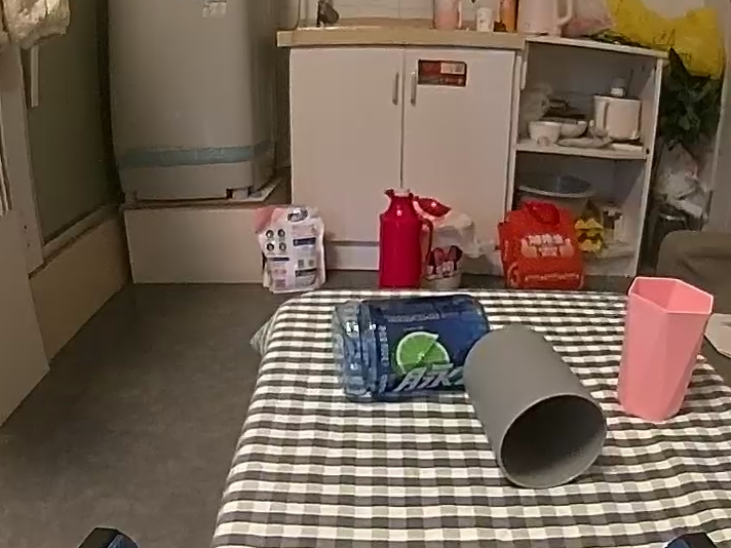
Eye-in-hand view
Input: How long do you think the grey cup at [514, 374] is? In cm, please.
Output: Roughly 11.2 cm at its longest.
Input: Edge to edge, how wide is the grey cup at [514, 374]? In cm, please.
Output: 6.6 cm wide.
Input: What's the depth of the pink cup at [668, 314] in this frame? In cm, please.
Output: The pink cup at [668, 314] sits about 40.7 cm away.
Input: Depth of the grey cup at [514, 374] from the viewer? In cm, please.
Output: Around 39.0 cm.
